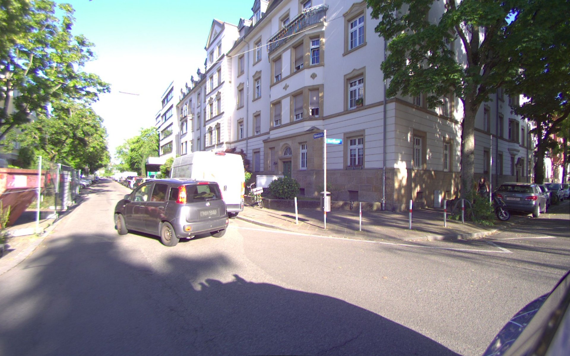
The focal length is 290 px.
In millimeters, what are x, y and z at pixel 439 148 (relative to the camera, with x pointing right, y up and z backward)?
(8916, 1397, -16618)

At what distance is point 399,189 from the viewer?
1364 centimetres

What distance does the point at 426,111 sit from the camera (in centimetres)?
1556

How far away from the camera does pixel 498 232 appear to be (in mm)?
9373

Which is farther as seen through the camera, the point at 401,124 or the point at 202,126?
the point at 202,126

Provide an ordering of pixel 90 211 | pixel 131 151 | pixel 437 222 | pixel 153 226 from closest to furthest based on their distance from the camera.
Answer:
pixel 153 226, pixel 437 222, pixel 90 211, pixel 131 151

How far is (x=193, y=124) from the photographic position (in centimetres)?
4413

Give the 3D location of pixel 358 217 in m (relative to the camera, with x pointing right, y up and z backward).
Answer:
(3.00, -1.58, -11.42)

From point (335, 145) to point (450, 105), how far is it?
781 centimetres

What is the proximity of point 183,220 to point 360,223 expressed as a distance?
6.12m

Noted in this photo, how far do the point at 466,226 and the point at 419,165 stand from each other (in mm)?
6512

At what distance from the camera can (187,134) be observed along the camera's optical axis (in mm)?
44632

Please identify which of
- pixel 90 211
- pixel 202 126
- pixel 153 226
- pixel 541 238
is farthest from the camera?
pixel 202 126

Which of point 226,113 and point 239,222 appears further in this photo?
point 226,113

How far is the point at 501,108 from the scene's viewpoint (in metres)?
24.7

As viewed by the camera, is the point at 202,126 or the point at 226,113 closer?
the point at 226,113

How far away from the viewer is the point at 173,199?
22.0ft

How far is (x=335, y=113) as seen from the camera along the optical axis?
1700 cm

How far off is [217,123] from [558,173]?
51.6 m

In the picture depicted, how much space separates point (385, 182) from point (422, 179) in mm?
2687

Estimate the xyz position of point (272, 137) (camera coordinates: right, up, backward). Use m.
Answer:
(-0.68, 2.63, -21.87)

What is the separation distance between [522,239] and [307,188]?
442 inches

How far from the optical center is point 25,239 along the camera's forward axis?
7322mm
